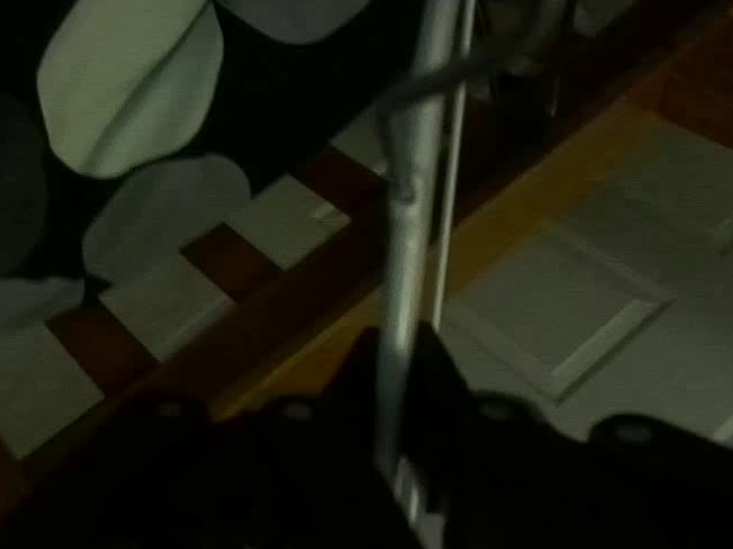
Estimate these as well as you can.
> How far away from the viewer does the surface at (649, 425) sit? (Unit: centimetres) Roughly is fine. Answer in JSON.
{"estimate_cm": 13}
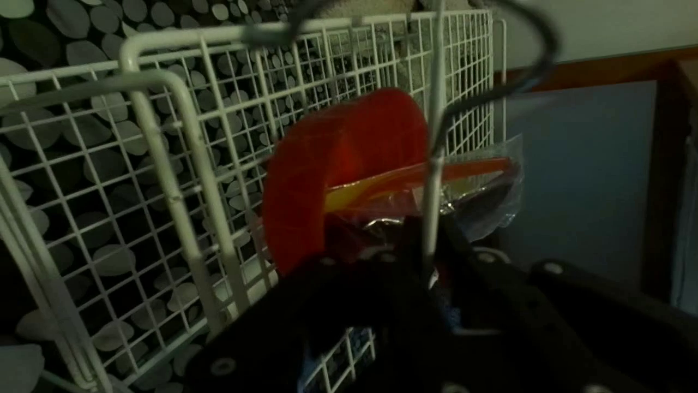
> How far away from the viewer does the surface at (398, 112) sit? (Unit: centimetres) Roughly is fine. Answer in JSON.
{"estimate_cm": 21}
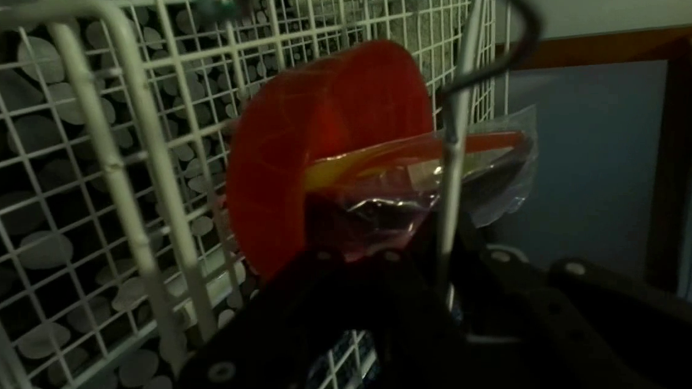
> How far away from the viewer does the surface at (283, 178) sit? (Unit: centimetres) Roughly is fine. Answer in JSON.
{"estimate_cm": 15}
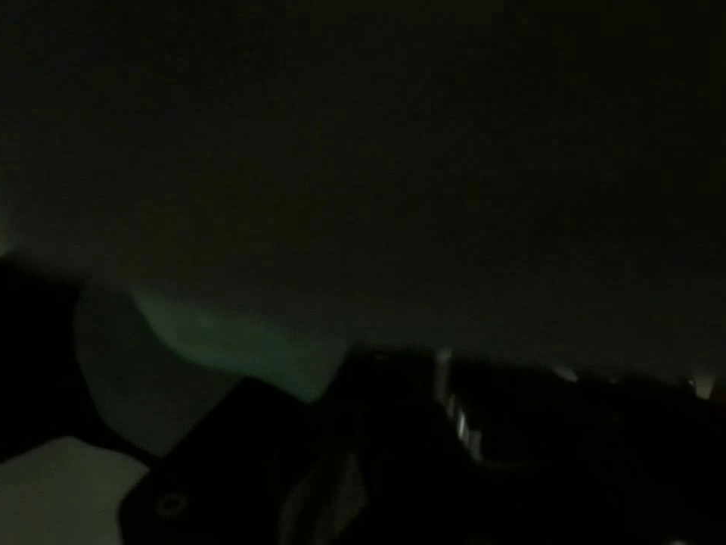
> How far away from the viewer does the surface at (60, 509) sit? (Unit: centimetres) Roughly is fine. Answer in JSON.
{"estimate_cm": 16}
